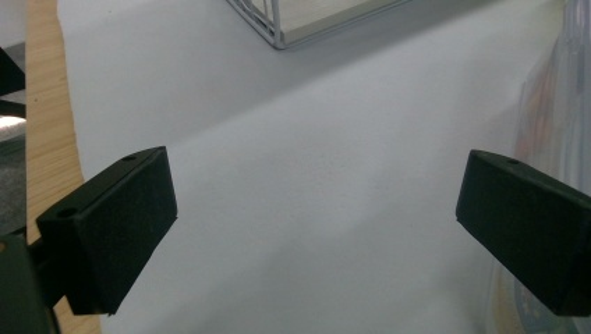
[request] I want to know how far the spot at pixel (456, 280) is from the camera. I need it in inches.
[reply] 5.1 in
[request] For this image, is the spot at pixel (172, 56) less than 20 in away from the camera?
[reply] yes
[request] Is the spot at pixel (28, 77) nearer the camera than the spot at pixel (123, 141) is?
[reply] no
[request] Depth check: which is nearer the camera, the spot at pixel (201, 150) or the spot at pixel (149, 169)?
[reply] the spot at pixel (149, 169)
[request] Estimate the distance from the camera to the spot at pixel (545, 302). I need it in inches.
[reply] 2.7 in
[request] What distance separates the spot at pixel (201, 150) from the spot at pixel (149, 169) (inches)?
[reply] 4.0 in
